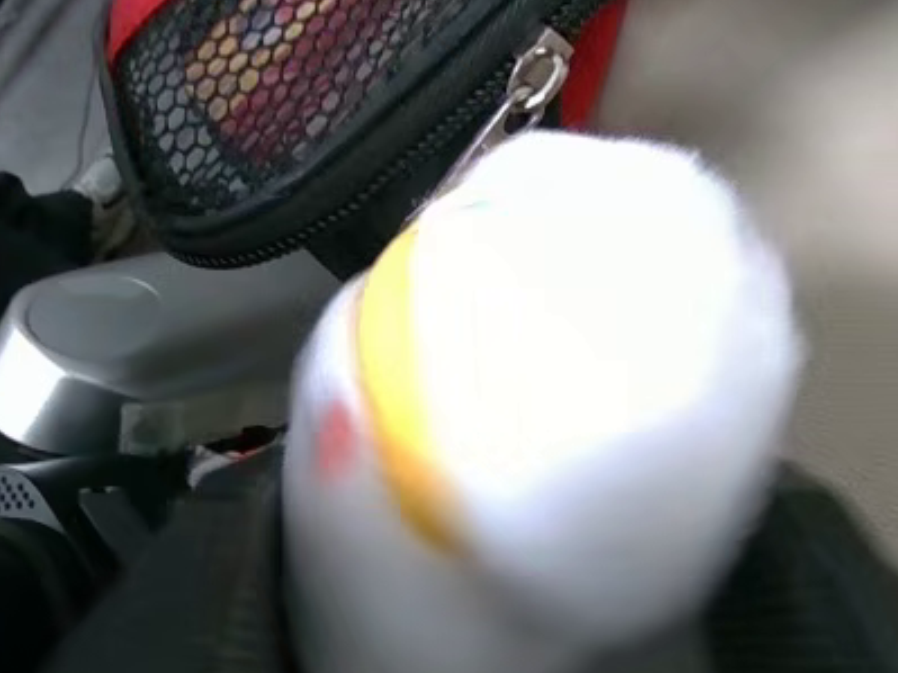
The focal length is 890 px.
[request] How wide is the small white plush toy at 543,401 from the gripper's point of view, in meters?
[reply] 0.048 m.
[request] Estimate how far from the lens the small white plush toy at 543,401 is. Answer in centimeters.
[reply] 6.4 cm.
